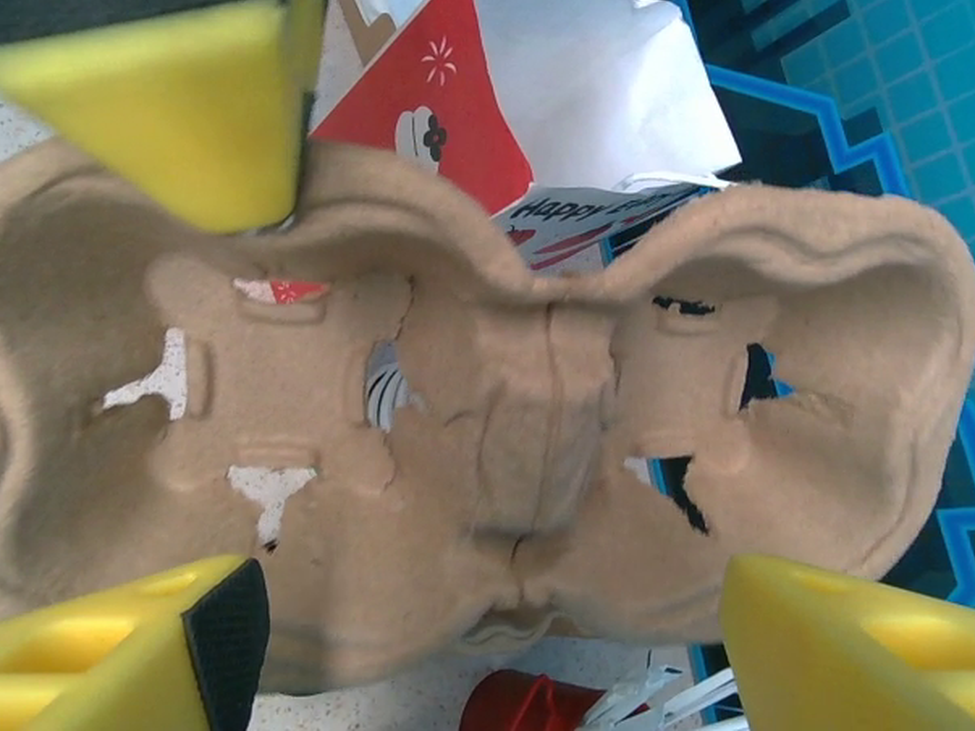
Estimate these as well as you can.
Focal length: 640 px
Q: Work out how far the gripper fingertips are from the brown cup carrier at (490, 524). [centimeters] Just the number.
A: 3.6
